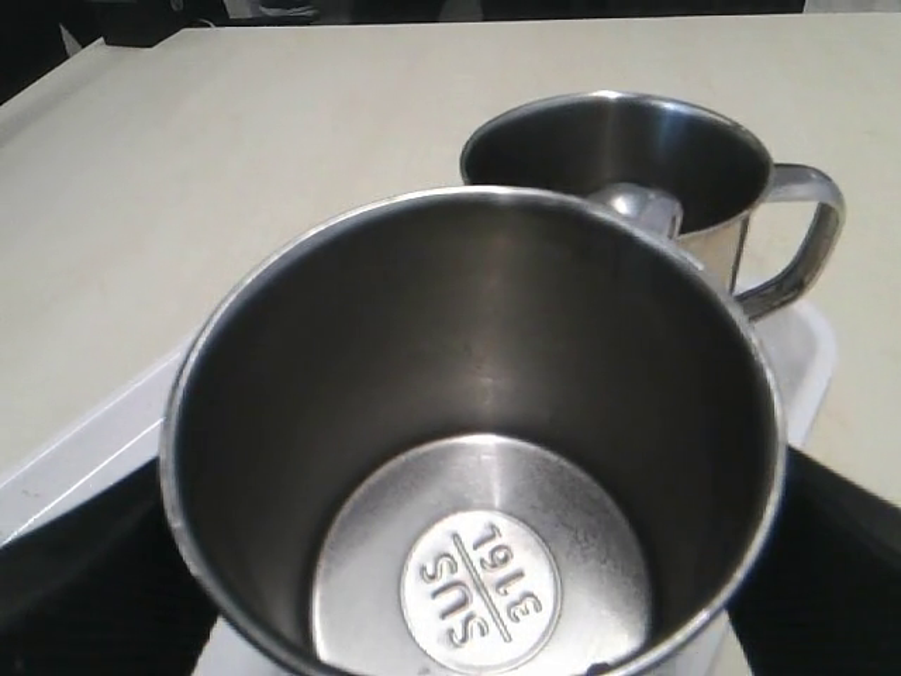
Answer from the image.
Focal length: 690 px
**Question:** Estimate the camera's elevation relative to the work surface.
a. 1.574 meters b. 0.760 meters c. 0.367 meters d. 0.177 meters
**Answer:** d.

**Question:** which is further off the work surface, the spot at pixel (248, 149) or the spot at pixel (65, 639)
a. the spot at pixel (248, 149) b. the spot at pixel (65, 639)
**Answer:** b.

